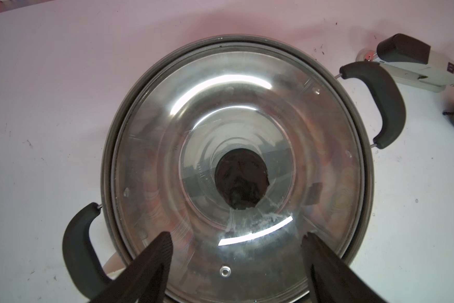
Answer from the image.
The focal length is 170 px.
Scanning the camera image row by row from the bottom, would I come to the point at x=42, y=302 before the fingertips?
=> Yes.
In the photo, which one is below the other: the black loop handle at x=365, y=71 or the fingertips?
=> The fingertips appear below the black loop handle at x=365, y=71 in the photo.
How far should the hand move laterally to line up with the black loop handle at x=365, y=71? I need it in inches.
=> Just about 5.1 inches to the right.
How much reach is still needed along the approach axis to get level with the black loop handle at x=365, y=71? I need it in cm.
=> About 12.7 centimetres.
